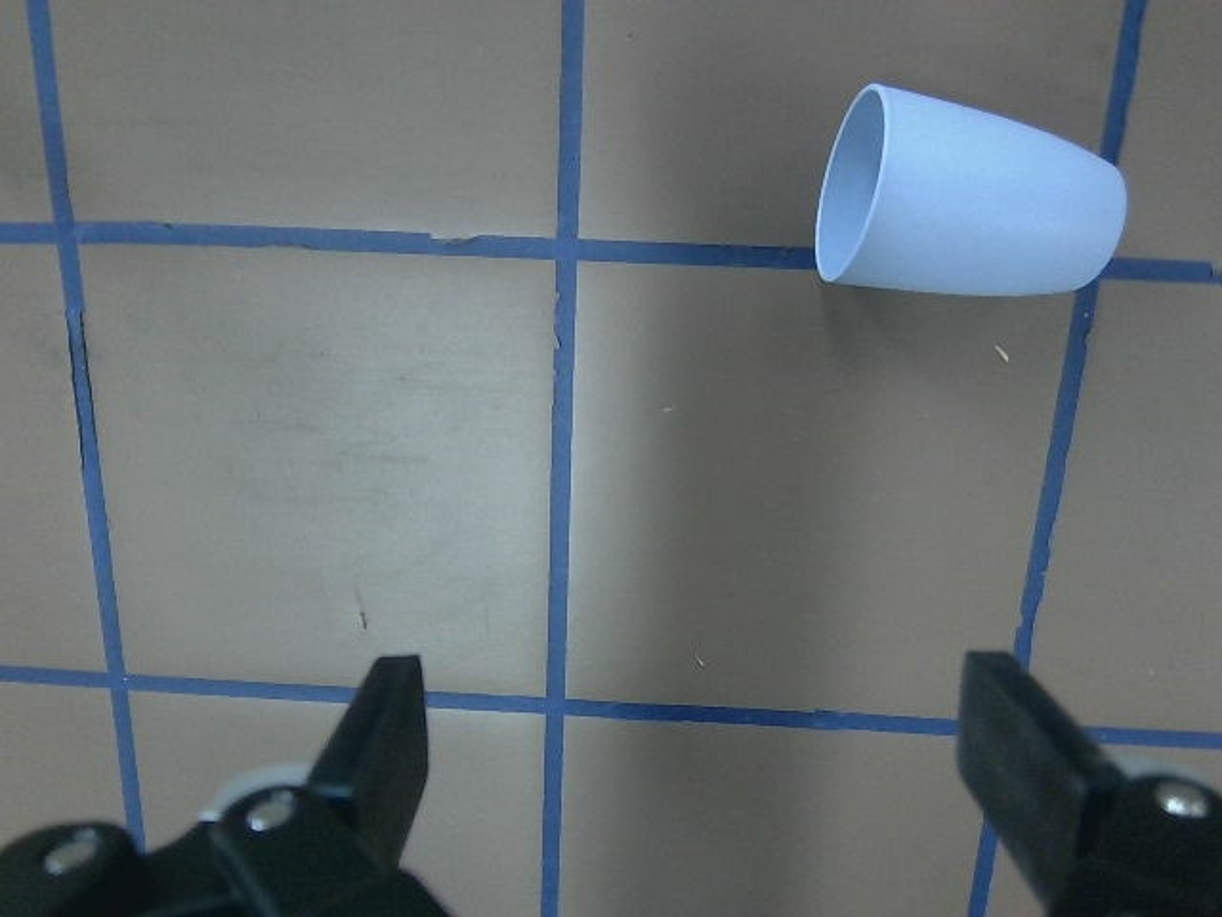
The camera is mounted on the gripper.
the cup grip opening (mm) = 69
camera range to the cup (mm) = 330
the cup longest visible dimension (mm) = 118
